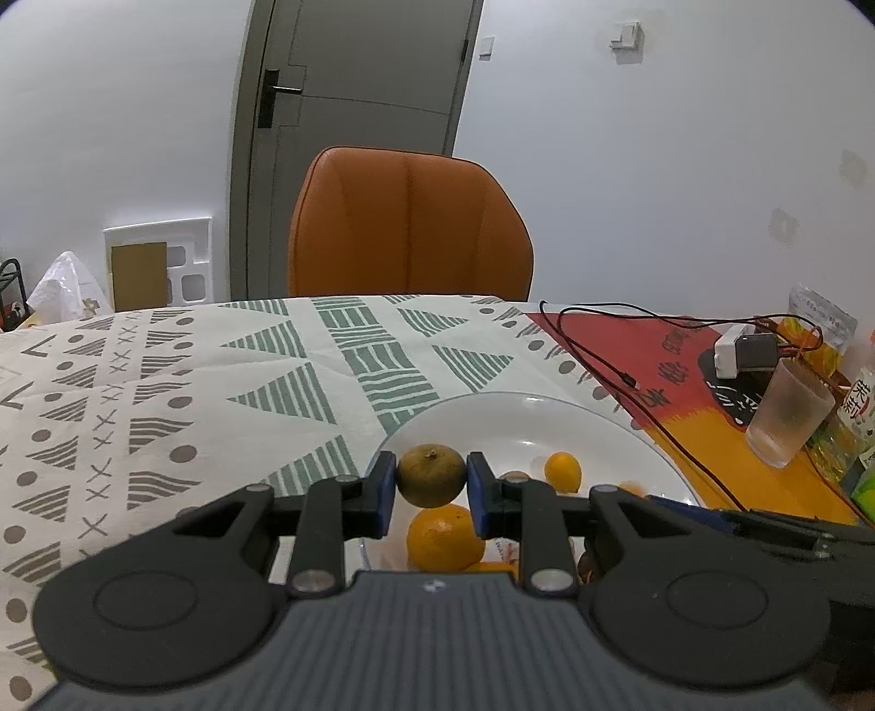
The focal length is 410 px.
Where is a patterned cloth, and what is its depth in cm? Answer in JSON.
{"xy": [132, 418], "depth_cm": 22.1}
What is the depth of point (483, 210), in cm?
73.6
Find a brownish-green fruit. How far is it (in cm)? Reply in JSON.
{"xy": [430, 477], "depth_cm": 13.0}
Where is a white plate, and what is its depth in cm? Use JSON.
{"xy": [518, 430], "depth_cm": 26.5}
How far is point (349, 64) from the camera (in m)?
1.18
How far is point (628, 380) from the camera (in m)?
0.40
